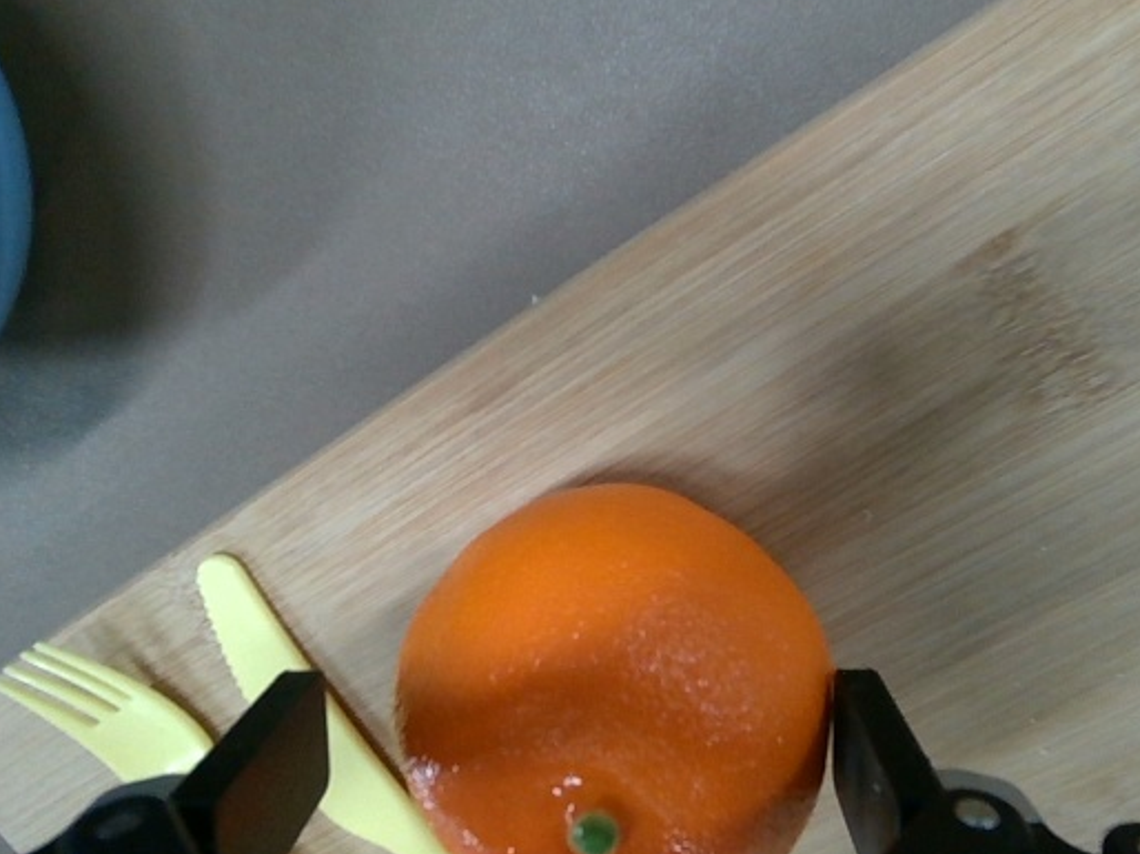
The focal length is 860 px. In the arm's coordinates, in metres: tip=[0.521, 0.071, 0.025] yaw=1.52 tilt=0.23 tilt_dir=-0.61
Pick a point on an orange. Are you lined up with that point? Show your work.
Orange: at (617, 666)
Going straight down, the gripper lands at: (583, 689)
Gap right in the image ~ 0.012 m
Gap up in the image ~ 0.026 m
Image right, in the arm's axes = (cos(yaw), sin(yaw)) = (cos(1.52), sin(1.52)) = (0.051, 0.999)
Image up, in the arm's axes = (-sin(yaw), cos(yaw)) = (-0.999, 0.051)
Move = gap right * image right + gap up * image up = 0.012 * (0.051, 0.999) + 0.026 * (-0.999, 0.051) = (-0.025, 0.013) m
Goal = tip + move = (0.521, 0.071) + (-0.025, 0.013) = (0.496, 0.084) m
Distance to move = sqrt((-0.025)**2 + 0.013**2) = 0.028 m
Lined up (within 0.02 m)? 0.028 >= 0.02, so no
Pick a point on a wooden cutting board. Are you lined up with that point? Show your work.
Wooden cutting board: at (992, 349)
Going straight down, the gripper lands at: (583, 689)
Gap right in the image ~ 0.076 m
Gap up in the image ~ 0.062 m
Image right, in the arm's axes = (cos(yaw), sin(yaw)) = (cos(1.52), sin(1.52)) = (0.051, 0.999)
Image up, in the arm's axes = (-sin(yaw), cos(yaw)) = (-0.999, 0.051)
Move = gap right * image right + gap up * image up = 0.076 * (0.051, 0.999) + 0.062 * (-0.999, 0.051) = (-0.058, 0.079) m
Goal = tip + move = (0.521, 0.071) + (-0.058, 0.079) = (0.463, 0.150) m
Distance to move = sqrt((-0.058)**2 + 0.079**2) = 0.098 m
Lined up (within 0.02 m)? 0.098 >= 0.02, so no
